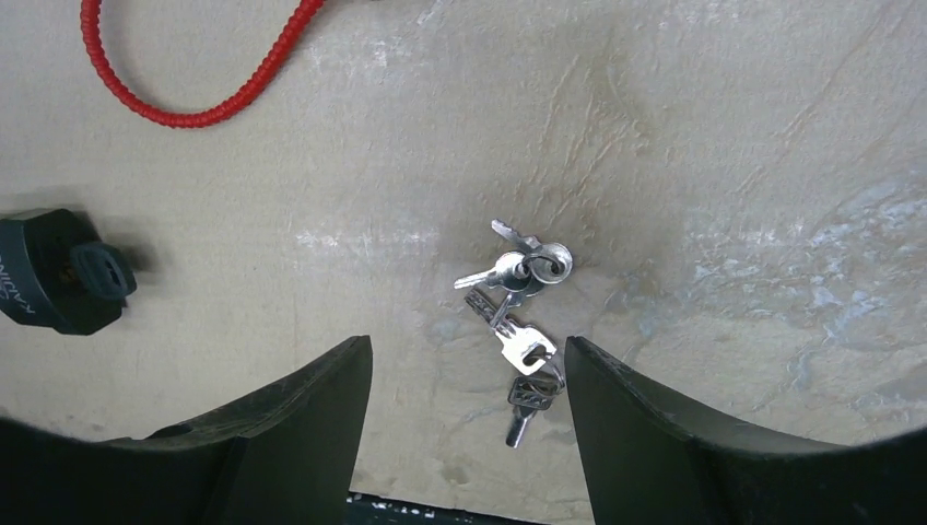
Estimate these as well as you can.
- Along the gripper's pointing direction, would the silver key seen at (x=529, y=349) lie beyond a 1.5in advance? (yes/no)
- no
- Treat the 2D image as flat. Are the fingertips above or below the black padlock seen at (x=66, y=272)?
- below
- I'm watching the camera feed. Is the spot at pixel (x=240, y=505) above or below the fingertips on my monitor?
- below
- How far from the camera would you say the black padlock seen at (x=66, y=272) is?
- 8in
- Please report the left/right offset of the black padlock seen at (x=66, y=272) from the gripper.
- left 7in
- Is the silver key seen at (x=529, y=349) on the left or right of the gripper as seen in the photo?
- right
